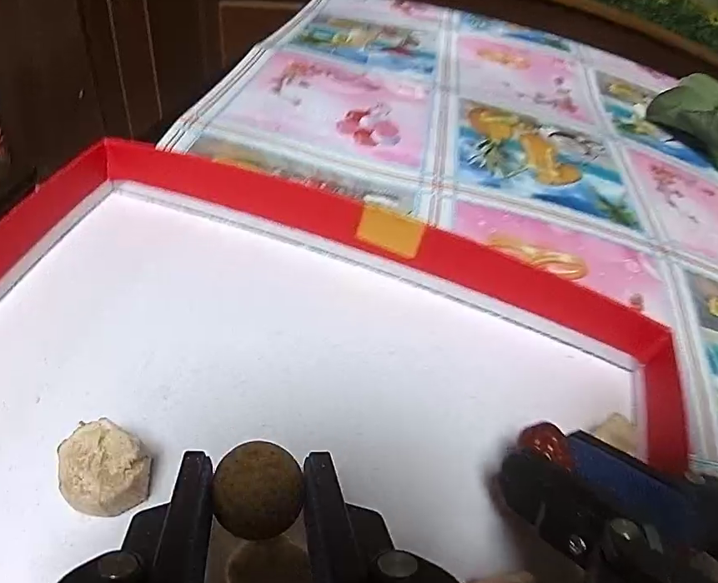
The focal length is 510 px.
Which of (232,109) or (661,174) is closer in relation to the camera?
(232,109)

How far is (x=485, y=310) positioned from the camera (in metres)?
0.205

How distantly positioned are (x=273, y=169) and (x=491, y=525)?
19.9 centimetres

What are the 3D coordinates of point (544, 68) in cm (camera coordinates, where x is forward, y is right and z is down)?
(44.9, 18.9, -21.7)

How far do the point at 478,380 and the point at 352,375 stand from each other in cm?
4.6

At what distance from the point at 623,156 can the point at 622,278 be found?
16.1 cm

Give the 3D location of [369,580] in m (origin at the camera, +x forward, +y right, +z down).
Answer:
(0.075, 0.003, 0.047)

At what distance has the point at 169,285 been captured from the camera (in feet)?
0.610

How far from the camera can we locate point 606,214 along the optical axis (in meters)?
0.287

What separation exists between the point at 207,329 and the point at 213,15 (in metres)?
1.275

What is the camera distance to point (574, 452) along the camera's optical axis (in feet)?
0.470

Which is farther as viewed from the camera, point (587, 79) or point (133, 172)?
point (587, 79)

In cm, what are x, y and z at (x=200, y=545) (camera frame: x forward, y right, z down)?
(8.4, -2.8, 4.8)

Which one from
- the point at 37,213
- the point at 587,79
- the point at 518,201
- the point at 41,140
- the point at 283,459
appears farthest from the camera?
the point at 41,140

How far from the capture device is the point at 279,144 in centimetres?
28.1

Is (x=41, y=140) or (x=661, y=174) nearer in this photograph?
(x=661, y=174)

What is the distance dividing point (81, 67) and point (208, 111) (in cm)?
116.7

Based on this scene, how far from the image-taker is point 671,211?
1.013 feet

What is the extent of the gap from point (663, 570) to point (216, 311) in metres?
0.162

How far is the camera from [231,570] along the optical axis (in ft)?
0.350

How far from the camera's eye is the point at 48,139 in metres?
1.311

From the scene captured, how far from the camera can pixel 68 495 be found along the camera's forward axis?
111 mm

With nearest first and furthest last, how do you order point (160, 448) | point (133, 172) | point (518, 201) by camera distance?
point (160, 448), point (133, 172), point (518, 201)
